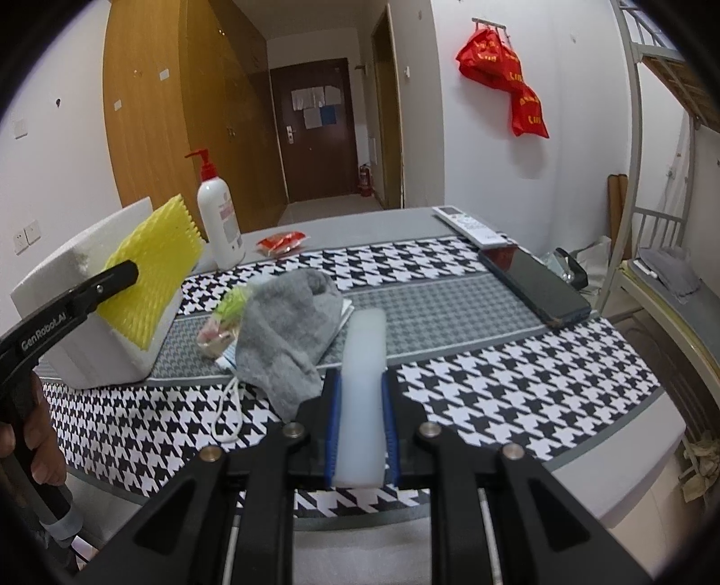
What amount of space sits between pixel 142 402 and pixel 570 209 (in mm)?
2072

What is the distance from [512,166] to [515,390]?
144.7 cm

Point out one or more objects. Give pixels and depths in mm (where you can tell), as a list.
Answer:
- small clear packet [221,324]
- grey sock [288,324]: 224 mm
- dark phone [531,283]: 280 mm
- remote control [473,227]: 405 mm
- sleeve [152,266]: 169 mm
- houndstooth cloth [517,383]: 191 mm

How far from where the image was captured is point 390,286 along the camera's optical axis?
1.049 feet

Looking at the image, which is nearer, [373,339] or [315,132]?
[373,339]

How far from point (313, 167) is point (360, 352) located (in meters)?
3.87

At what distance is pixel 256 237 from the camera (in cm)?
50.8

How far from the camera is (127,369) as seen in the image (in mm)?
206

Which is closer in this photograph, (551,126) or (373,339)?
(373,339)

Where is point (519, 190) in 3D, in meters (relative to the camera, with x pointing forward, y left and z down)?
(1.250, -0.887, -0.644)

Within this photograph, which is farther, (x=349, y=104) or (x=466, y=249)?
(x=349, y=104)

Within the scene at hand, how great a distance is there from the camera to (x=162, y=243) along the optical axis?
0.567ft

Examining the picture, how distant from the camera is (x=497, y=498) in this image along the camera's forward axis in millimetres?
54

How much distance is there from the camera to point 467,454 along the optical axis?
0.205 feet

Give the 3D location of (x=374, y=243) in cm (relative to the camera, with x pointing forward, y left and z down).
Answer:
(42.5, -2.2, -9.8)

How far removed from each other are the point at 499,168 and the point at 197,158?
161.0 centimetres

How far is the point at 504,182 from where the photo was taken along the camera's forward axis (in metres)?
1.22

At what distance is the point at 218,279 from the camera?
15.22 inches
